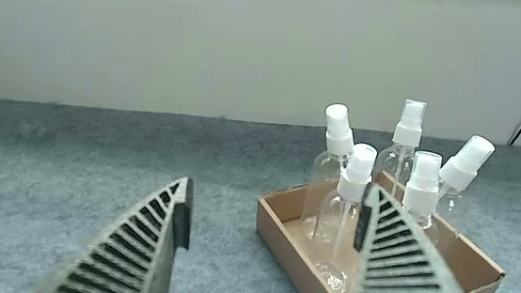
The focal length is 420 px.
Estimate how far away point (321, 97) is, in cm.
59.3
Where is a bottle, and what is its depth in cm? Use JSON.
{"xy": [394, 161], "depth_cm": 39.6}
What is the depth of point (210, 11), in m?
0.545
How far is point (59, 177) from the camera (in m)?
0.476
